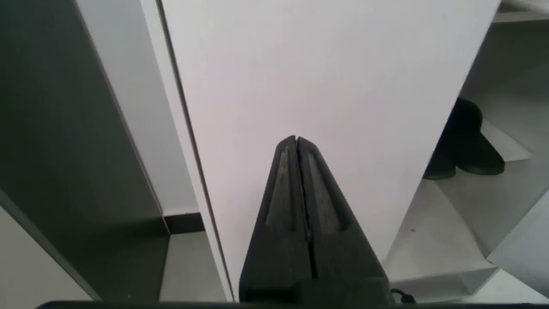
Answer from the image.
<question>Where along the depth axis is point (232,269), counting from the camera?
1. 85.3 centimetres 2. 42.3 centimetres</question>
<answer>2</answer>
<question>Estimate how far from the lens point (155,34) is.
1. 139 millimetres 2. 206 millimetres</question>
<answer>2</answer>
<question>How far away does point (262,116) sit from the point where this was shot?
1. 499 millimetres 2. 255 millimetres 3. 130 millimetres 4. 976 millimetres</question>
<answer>2</answer>
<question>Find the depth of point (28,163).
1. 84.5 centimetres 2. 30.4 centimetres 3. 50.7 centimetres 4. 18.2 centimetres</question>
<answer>2</answer>
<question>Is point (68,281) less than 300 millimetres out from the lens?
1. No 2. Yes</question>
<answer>1</answer>
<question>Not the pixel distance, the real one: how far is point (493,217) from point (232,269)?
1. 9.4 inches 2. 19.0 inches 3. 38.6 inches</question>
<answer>2</answer>
